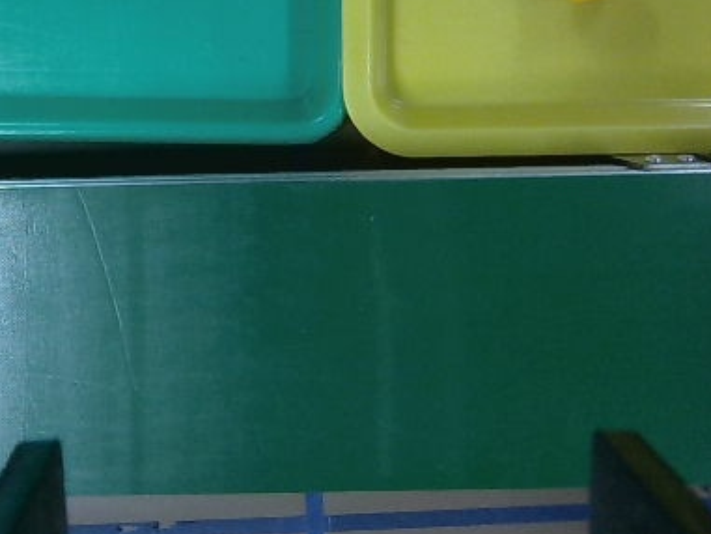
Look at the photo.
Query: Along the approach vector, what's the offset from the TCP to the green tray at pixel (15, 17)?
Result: Around 30 centimeters.
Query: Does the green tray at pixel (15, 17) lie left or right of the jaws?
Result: Left.
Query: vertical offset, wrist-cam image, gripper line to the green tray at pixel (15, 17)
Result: Up 9 centimeters.
